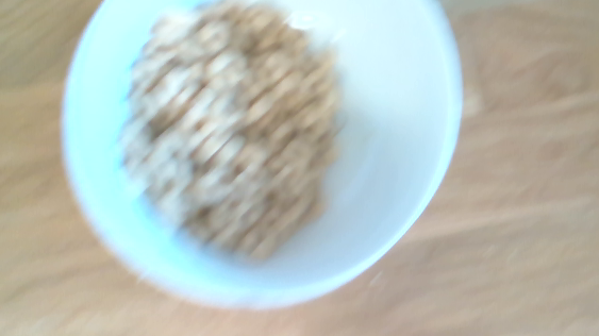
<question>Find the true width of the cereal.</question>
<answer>90 millimetres</answer>
